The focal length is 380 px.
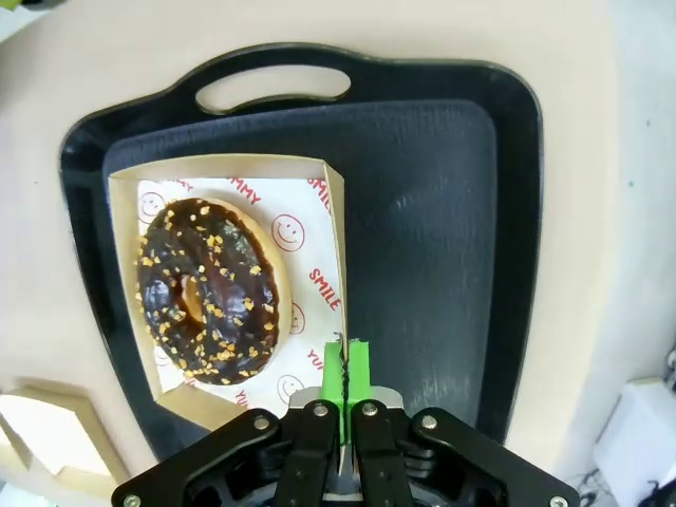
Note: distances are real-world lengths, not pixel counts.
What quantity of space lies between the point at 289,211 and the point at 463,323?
14.6 centimetres

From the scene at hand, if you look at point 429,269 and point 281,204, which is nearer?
point 281,204

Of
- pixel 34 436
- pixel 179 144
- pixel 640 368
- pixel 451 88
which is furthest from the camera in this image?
pixel 640 368

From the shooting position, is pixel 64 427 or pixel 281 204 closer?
pixel 281 204

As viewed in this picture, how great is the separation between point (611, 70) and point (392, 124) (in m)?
0.160

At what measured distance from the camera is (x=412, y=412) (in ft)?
0.898

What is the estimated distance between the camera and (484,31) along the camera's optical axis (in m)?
0.186

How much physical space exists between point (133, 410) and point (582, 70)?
403 millimetres

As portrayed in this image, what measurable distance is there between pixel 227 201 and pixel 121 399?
0.244 m

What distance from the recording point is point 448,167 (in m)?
0.212

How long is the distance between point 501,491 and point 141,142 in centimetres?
24.8

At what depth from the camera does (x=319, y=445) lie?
93 mm

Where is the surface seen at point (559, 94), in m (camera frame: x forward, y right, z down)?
(0.196, 0.137, -0.104)

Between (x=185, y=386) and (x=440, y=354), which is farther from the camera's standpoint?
(x=440, y=354)

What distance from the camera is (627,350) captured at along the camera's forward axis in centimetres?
125.6

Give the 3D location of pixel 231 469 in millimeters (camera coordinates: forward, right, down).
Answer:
(90, -29, 56)

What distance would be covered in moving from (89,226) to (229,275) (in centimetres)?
13.1

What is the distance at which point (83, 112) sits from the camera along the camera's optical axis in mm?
209

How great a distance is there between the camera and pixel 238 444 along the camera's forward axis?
9.2 cm

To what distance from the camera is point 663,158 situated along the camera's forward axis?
94.4 cm

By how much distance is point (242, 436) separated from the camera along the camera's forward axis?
96 mm

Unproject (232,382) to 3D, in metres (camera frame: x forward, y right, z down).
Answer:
(0.182, -0.053, 0.061)

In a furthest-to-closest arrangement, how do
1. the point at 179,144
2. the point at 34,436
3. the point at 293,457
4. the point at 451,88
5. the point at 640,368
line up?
the point at 640,368 → the point at 34,436 → the point at 179,144 → the point at 451,88 → the point at 293,457
